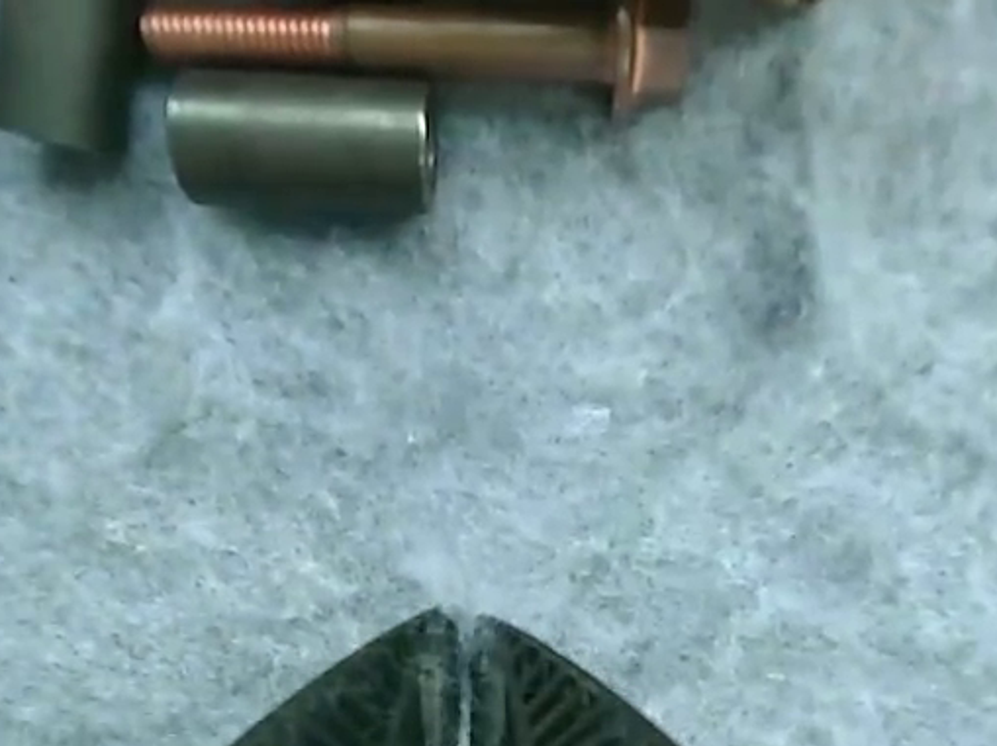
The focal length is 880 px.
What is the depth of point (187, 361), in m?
0.139
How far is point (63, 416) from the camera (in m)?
0.142
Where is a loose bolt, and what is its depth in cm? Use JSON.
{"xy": [410, 34], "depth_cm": 11.9}
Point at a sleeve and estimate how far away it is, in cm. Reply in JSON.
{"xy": [298, 138], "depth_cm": 11.8}
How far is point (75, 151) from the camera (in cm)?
13.2
